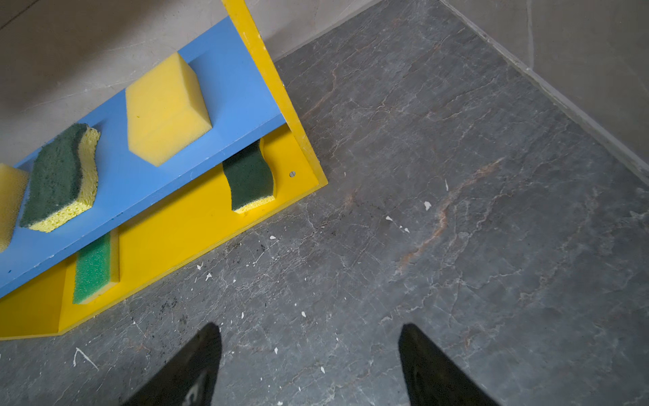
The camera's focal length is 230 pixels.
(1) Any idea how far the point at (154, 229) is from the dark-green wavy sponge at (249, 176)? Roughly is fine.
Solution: Approximately 8 inches.
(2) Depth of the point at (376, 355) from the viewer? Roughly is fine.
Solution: Approximately 9 inches.
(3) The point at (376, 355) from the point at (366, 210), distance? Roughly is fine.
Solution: Approximately 6 inches.
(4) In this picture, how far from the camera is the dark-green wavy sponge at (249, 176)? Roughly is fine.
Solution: Approximately 13 inches.
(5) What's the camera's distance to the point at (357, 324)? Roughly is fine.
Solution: Approximately 10 inches.
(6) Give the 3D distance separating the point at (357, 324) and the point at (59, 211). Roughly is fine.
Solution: Approximately 13 inches.
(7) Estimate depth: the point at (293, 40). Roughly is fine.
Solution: Approximately 19 inches.
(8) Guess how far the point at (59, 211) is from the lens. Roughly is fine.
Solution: Approximately 9 inches.
